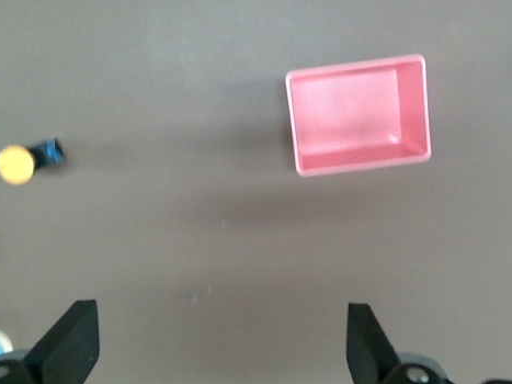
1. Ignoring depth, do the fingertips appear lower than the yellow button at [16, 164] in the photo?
Yes
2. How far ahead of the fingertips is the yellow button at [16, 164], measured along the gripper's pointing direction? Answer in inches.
Approx. 11.7 inches
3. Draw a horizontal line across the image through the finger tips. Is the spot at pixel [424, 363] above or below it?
Below
